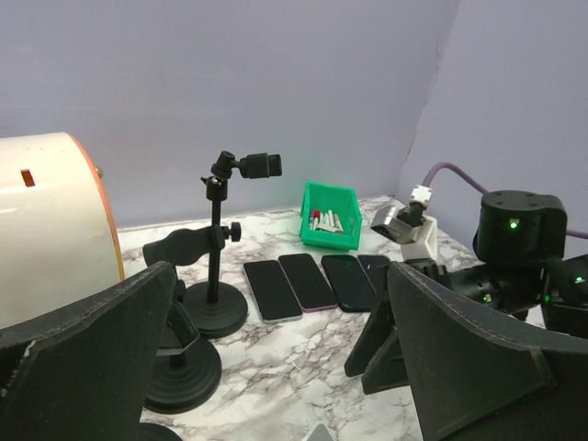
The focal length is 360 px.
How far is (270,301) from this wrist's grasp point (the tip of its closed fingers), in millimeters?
460

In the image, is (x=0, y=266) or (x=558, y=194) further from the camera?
(x=558, y=194)

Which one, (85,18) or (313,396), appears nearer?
(313,396)

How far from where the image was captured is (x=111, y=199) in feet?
2.221

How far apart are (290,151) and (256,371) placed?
1.644 feet

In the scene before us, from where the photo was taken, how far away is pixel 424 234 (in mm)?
353

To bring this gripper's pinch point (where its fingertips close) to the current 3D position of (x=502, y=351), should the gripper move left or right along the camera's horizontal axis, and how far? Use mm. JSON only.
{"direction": "right", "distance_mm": 45}

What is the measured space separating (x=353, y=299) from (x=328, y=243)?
0.462ft

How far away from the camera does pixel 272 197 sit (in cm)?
86.7

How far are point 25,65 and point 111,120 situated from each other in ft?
0.430

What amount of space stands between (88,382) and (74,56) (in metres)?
0.600

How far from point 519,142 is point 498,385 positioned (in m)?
0.865

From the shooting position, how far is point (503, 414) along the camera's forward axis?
68 mm

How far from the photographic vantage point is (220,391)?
45.3cm

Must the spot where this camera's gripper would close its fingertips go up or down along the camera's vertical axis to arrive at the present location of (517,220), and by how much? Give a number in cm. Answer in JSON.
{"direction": "up", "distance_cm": 2.3}

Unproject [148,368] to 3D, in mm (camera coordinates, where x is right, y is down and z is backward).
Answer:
(-52, 50, -124)

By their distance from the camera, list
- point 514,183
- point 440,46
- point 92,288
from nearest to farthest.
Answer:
point 92,288
point 514,183
point 440,46

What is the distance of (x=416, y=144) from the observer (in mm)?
1014

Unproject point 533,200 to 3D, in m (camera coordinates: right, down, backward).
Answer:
(0.219, -0.023, -0.330)

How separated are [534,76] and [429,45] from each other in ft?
0.816

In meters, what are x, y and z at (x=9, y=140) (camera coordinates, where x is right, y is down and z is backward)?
(-0.319, -0.094, -0.396)

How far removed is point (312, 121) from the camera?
81.1 centimetres

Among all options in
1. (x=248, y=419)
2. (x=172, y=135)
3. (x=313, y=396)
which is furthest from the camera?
(x=172, y=135)

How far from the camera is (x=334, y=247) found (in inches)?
29.41

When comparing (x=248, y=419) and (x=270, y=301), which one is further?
(x=270, y=301)

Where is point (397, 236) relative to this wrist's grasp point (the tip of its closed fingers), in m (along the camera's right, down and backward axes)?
(0.108, -0.007, -0.215)

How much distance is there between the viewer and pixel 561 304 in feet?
1.034
